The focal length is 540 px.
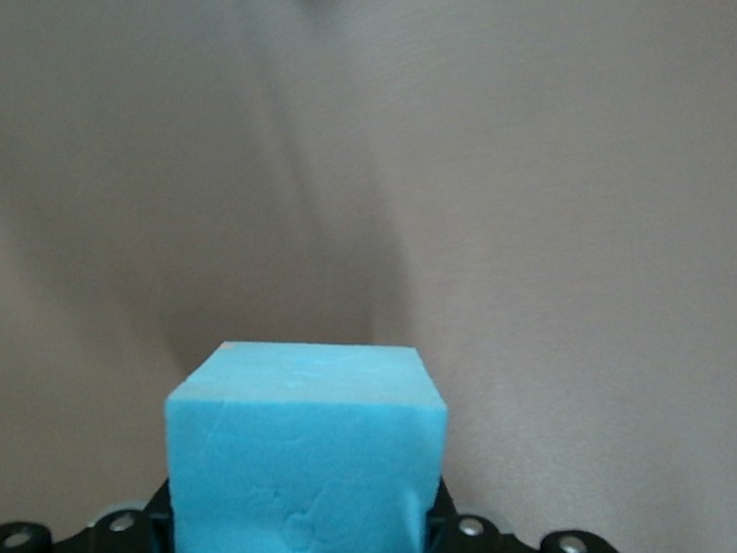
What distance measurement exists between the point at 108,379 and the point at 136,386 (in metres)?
0.012

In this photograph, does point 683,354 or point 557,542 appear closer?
point 557,542

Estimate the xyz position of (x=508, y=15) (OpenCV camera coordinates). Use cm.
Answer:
(5.1, -9.5, 19.8)

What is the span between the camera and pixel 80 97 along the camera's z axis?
200mm

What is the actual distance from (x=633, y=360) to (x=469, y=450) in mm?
72

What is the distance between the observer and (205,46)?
0.199 m

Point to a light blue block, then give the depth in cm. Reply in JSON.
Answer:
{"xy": [302, 477], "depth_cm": 11.2}

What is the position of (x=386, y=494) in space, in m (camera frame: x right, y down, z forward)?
(0.004, 0.047, 0.114)

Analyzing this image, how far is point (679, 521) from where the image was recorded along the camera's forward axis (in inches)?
8.50

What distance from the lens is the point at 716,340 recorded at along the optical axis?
0.209 meters

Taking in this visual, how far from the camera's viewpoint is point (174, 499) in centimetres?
11.7

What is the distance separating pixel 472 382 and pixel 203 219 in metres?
0.122

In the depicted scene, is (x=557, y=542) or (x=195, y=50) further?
(x=195, y=50)

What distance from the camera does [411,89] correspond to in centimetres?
20.0

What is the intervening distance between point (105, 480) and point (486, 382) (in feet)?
0.527

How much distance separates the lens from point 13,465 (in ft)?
0.701

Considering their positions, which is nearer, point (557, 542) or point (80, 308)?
point (557, 542)

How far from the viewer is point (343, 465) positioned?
11.2cm
